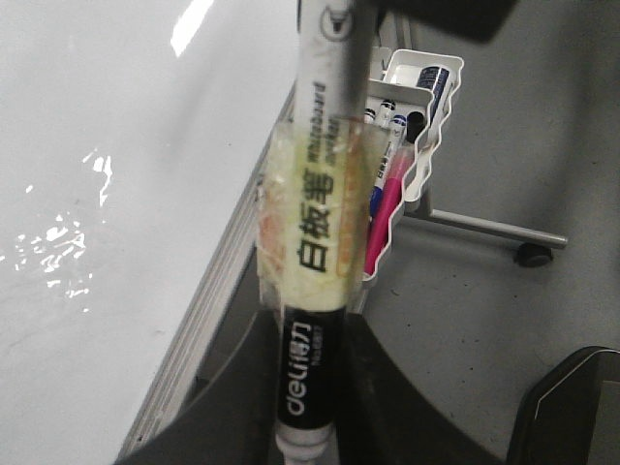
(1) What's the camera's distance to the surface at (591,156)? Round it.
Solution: Around 46 inches
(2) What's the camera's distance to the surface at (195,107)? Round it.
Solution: Around 9 inches
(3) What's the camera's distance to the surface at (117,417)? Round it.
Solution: Around 8 inches
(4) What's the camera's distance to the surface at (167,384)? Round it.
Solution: Around 9 inches
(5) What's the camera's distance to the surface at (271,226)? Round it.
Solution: Around 4 inches
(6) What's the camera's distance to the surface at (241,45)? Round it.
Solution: Around 10 inches
